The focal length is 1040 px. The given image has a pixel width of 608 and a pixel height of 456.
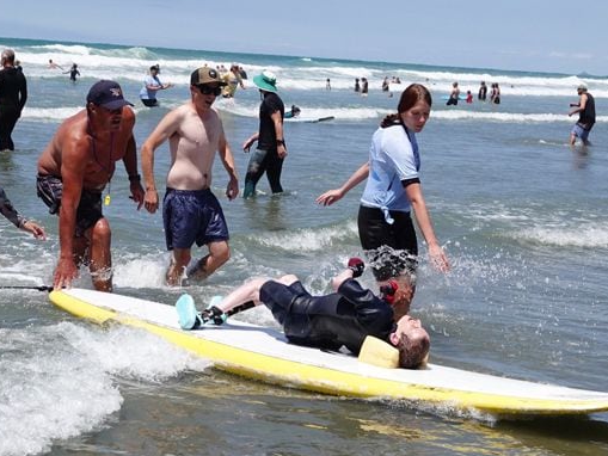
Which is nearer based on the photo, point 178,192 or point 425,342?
point 425,342

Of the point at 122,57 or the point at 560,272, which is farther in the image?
the point at 122,57

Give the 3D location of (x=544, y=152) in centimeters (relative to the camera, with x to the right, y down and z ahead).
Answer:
(582, -184, 2498)

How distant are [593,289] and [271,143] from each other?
5206 mm

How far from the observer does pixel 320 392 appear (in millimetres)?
6136

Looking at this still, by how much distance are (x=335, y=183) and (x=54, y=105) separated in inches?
587

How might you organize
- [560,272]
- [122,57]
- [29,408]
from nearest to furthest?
[29,408], [560,272], [122,57]

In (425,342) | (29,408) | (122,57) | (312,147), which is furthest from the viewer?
(122,57)

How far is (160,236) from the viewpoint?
1113 cm

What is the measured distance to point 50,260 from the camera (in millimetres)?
9752

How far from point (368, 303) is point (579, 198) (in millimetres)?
10853

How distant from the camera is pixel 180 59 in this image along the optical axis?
77.1 m

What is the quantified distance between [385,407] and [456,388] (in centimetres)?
43

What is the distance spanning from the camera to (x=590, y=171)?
2083 cm

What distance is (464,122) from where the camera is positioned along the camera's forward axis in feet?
117

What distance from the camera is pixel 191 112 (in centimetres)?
772

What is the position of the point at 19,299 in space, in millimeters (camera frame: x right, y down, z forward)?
(-2175, 544, 8017)

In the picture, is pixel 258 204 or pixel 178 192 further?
pixel 258 204

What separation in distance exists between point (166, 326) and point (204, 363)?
50 centimetres

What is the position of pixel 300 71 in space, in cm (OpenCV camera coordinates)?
(-24, -1082, 7160)

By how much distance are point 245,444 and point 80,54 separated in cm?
6278

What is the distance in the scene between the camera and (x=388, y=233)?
6.75 metres

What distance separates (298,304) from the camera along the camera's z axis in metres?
6.69
